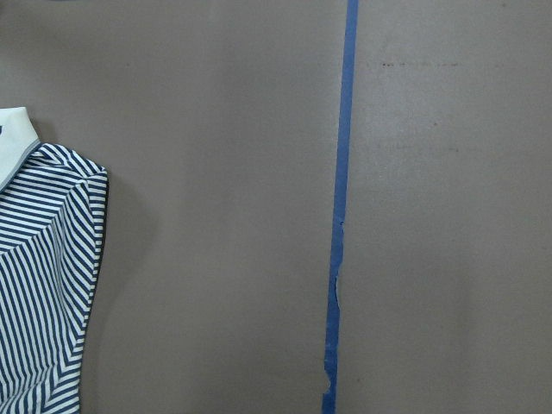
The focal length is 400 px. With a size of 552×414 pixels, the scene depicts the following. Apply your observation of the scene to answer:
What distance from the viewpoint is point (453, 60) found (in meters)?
0.350

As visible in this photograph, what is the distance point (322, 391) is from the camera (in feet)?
0.979

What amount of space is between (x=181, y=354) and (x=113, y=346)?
0.196 feet

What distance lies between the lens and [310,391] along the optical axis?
29.9 cm

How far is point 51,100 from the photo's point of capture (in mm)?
398

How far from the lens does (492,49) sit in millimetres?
347

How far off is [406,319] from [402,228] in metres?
0.071

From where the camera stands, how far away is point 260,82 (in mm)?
370

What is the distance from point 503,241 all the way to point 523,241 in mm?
14

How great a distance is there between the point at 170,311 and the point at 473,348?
9.30 inches

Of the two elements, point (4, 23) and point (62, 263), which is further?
point (4, 23)

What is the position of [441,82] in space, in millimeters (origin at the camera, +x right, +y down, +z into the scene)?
(142, -107, 346)

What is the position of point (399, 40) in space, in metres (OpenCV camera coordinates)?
(0.111, -0.150, 0.361)

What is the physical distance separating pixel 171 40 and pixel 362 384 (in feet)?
1.165

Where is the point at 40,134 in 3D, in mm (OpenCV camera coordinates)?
(-233, -70, 392)

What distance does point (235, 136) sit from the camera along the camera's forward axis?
1.181 feet

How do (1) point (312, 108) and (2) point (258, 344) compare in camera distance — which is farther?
(1) point (312, 108)

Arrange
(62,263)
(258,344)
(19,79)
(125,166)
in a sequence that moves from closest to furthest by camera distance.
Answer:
(258,344) → (62,263) → (125,166) → (19,79)

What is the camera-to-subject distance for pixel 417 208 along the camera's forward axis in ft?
1.059

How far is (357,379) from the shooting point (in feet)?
0.976

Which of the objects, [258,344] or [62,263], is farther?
[62,263]

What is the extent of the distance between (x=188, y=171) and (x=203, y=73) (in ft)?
0.321

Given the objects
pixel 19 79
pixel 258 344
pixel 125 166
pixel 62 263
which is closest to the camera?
pixel 258 344
